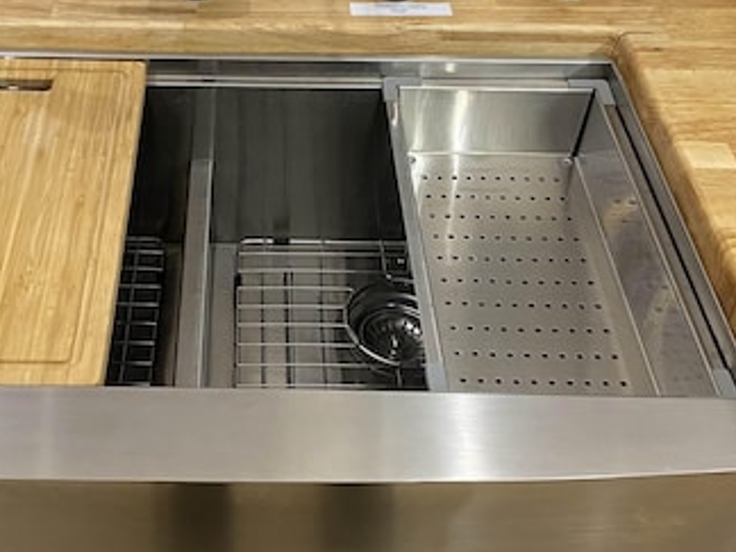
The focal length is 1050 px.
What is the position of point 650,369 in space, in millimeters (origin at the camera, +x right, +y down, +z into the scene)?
(283, 92, 1118)

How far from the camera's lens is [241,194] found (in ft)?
4.28

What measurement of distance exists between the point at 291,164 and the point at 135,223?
0.68 ft

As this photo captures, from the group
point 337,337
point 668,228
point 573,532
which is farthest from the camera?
point 337,337

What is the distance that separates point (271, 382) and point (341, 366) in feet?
0.27

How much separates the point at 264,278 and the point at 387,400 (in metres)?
0.50

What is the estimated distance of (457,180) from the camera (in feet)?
4.32

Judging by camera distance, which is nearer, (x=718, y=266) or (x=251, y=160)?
(x=718, y=266)

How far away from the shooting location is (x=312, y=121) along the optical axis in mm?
1246

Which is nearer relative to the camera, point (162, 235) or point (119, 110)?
point (119, 110)

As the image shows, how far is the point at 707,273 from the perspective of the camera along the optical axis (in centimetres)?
99

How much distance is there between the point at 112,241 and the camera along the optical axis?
0.94 meters

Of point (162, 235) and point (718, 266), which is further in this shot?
point (162, 235)

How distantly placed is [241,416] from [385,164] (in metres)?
0.49

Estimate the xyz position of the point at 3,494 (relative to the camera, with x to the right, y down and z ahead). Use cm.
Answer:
(-27, 16, 77)

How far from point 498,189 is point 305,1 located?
1.10 ft

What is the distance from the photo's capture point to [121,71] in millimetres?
1131

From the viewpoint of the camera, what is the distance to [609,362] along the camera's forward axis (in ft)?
3.87

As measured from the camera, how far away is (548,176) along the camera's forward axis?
132cm

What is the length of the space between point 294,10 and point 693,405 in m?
0.61

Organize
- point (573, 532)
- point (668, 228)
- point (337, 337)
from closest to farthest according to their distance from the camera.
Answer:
point (573, 532), point (668, 228), point (337, 337)

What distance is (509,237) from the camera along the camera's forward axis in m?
1.29

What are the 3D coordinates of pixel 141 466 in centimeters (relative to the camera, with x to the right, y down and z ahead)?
(-17, 14, 77)
